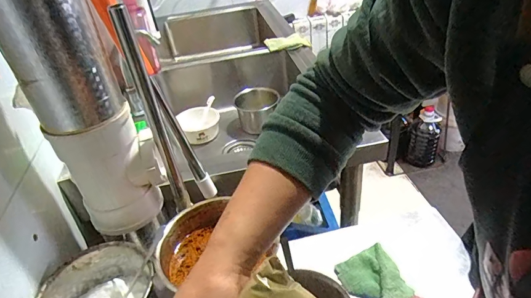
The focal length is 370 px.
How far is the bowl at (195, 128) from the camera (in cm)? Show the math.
Edge pixels: (175, 117), (220, 117)
Real size ≈ 13.7 cm
Size in the image = 220 - 175 = 45 px
Depth = focal length · real size / size in the image = 370 · 13.7 / 45 = 112.6 cm
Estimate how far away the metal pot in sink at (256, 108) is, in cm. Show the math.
Edge pixels: (256, 87), (256, 134)
Real size ≈ 14.9 cm
Size in the image = 134 - 87 = 47 px
Depth = focal length · real size / size in the image = 370 · 14.9 / 47 = 117.3 cm
